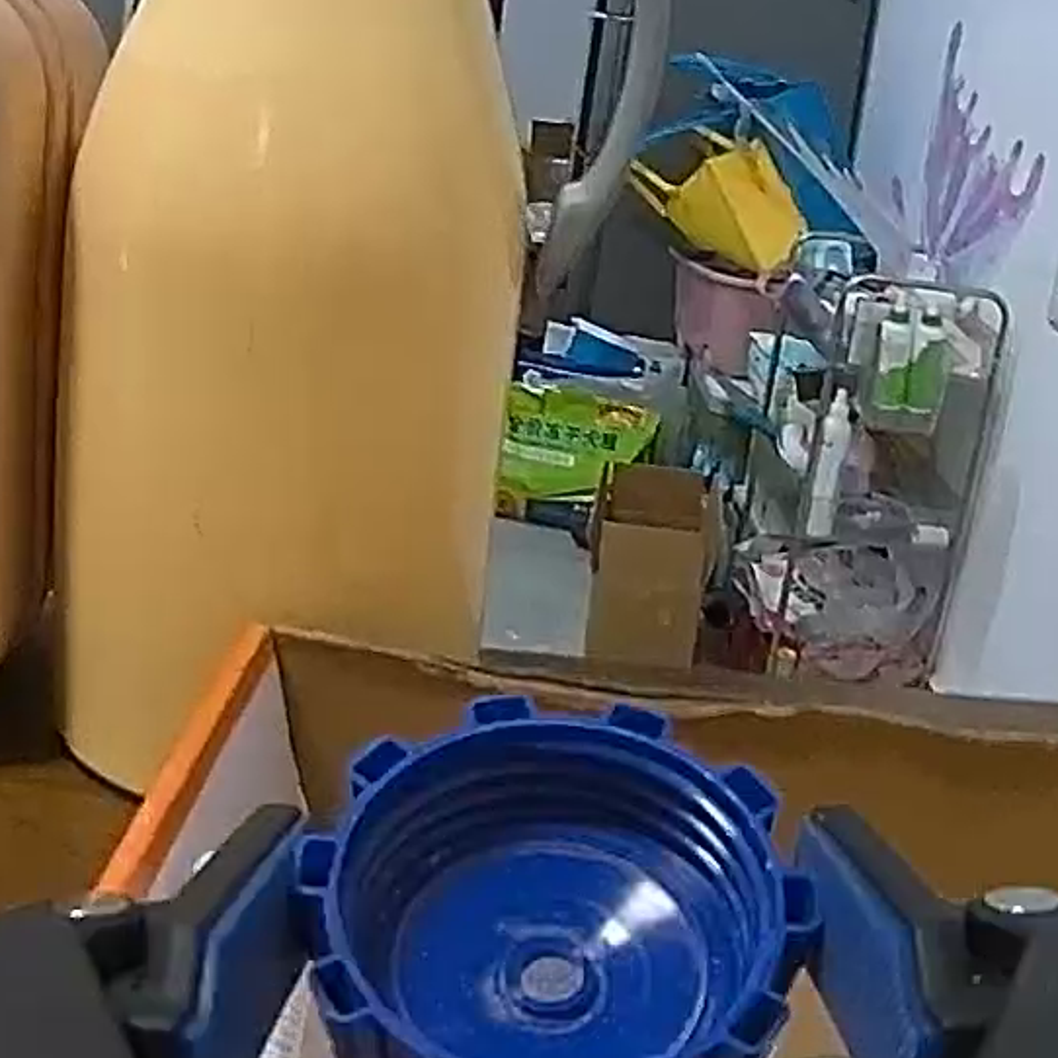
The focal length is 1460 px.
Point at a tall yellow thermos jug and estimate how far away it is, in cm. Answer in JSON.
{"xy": [291, 188], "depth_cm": 37.9}
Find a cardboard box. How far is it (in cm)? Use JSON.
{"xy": [649, 541], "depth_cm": 214.0}
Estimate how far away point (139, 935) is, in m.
0.109
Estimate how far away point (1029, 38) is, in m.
2.011
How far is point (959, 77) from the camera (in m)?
2.299
